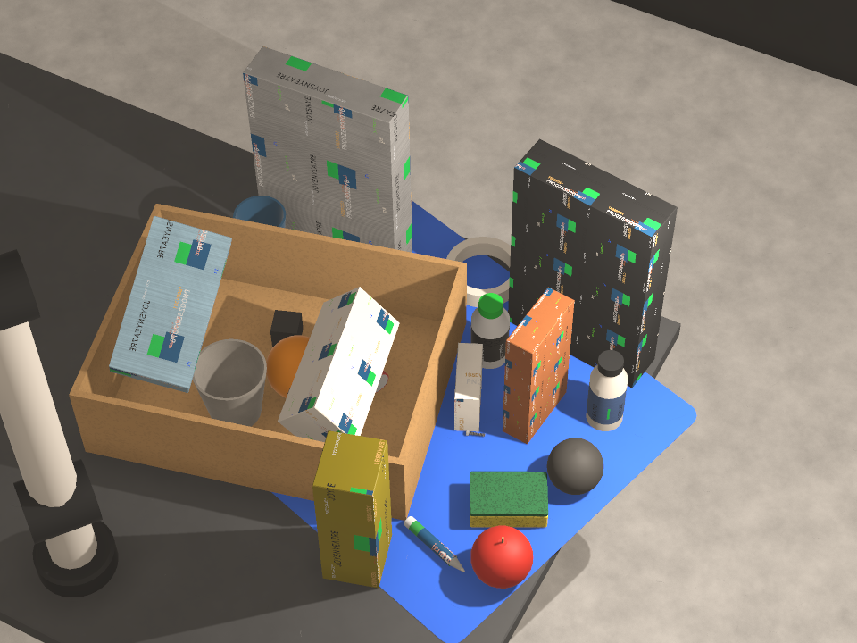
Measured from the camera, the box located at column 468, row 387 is 2.16 meters away.
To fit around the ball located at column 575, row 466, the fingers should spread 0.07 meters.
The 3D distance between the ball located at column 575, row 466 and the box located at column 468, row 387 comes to 0.16 meters.
